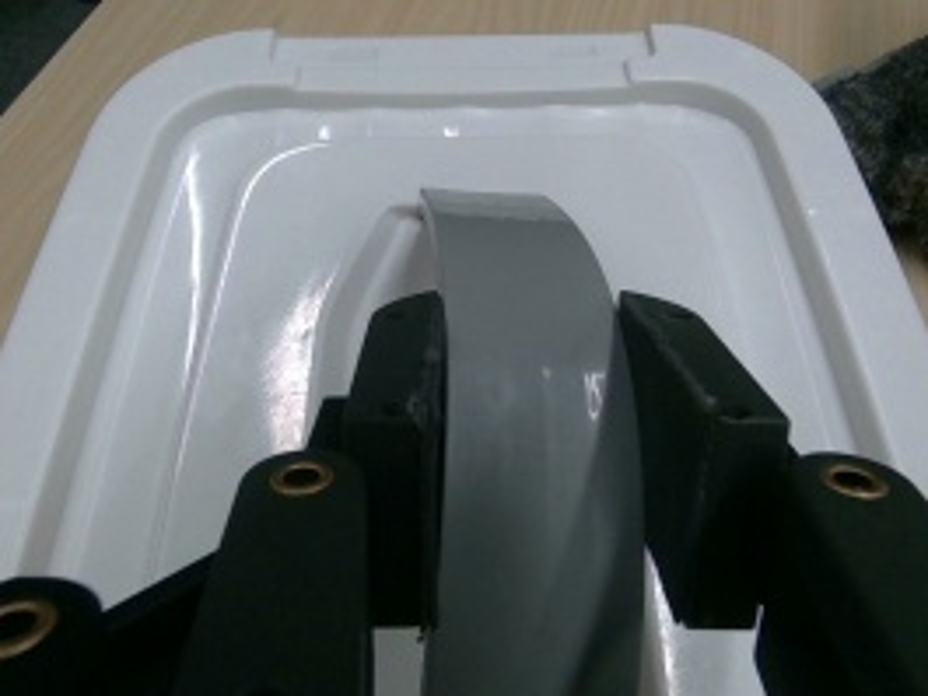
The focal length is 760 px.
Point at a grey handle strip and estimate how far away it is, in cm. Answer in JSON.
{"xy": [537, 638], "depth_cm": 7.4}
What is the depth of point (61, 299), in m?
0.14
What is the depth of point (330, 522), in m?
0.06
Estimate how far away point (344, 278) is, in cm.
15.0
